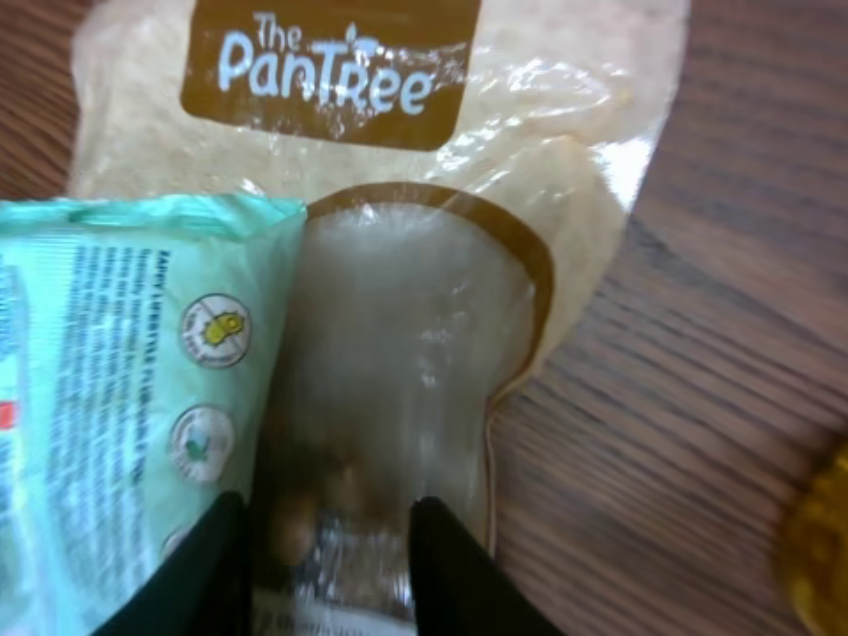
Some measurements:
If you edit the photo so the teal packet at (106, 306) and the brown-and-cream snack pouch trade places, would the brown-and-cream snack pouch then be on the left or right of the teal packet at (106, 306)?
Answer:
left
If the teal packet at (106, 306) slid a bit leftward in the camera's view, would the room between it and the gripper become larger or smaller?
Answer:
larger
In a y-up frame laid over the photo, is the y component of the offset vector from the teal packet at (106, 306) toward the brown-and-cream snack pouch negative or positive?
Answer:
positive
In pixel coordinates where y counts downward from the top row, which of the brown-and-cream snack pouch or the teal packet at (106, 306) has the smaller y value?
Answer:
the brown-and-cream snack pouch
